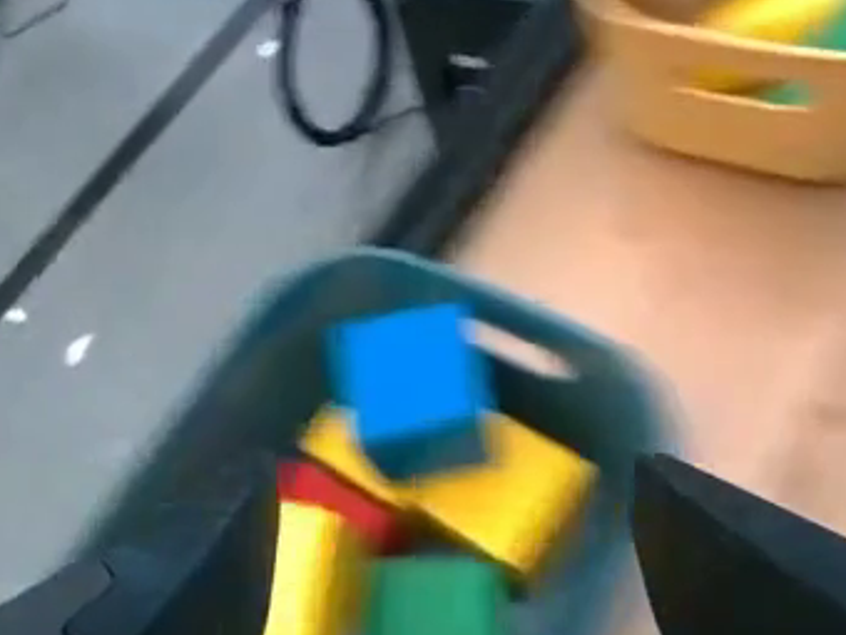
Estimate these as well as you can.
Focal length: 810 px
the blue block located at <406, 357> width across (meters): 0.03
